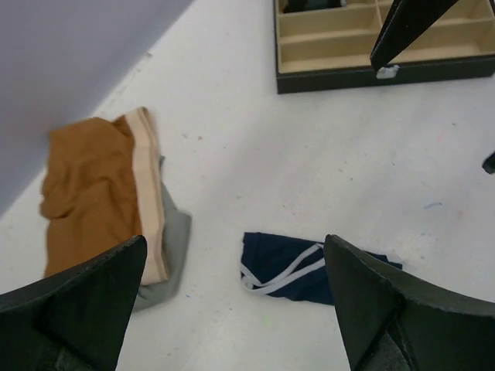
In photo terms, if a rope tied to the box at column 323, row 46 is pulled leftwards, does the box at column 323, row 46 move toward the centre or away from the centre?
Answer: Toward the centre
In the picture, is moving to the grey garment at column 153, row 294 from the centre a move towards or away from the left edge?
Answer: Towards
